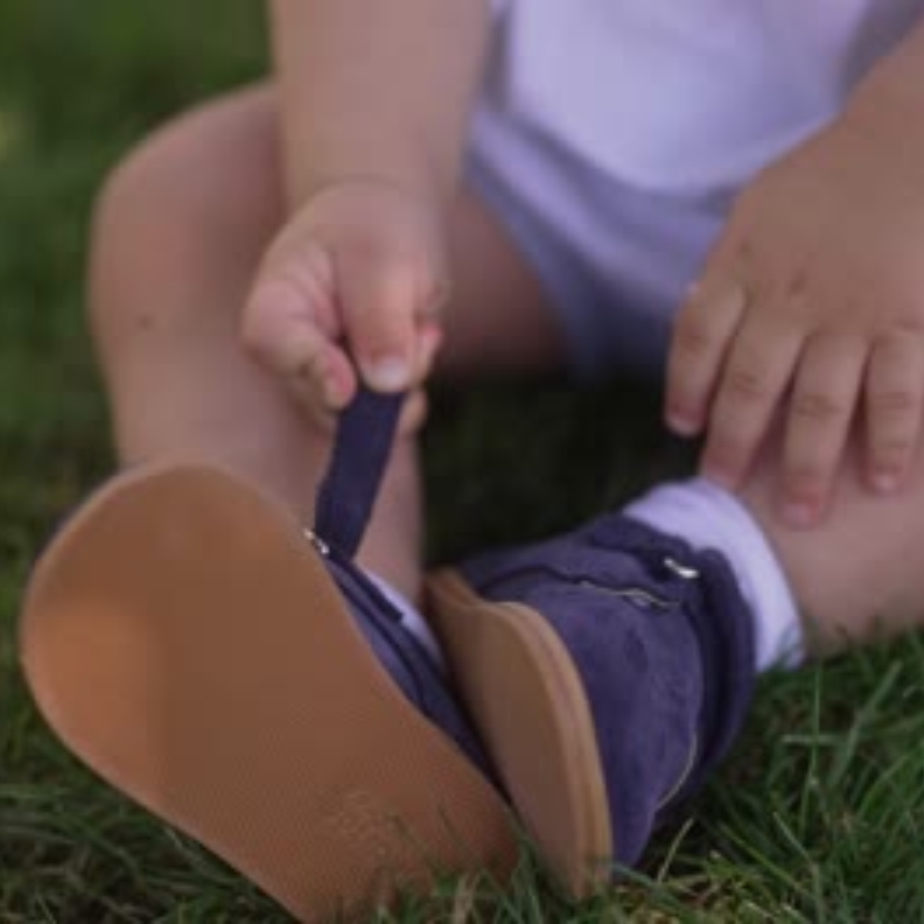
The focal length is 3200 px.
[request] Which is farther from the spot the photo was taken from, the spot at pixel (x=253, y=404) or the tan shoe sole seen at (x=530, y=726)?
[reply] the spot at pixel (x=253, y=404)
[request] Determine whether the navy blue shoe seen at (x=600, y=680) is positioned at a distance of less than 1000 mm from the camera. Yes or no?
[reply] yes
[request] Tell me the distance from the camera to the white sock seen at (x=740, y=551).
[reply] approx. 827 mm
